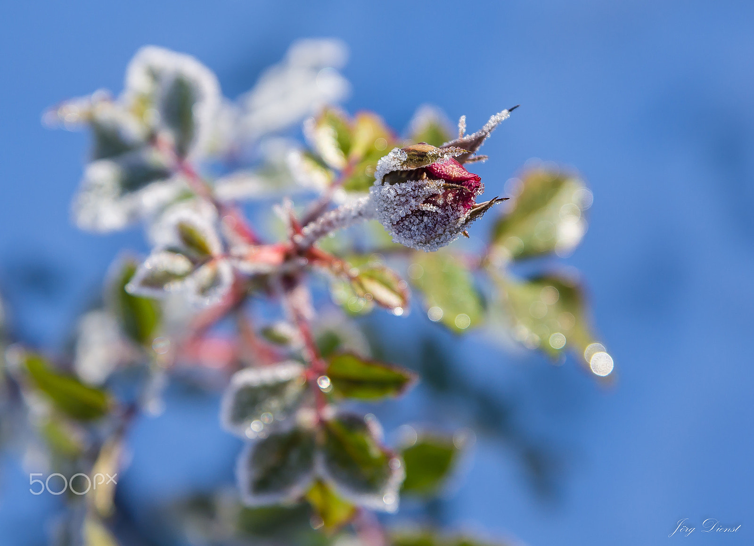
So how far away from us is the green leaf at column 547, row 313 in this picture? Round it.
The distance between the lens and the green leaf at column 547, row 313 is 14 cm.
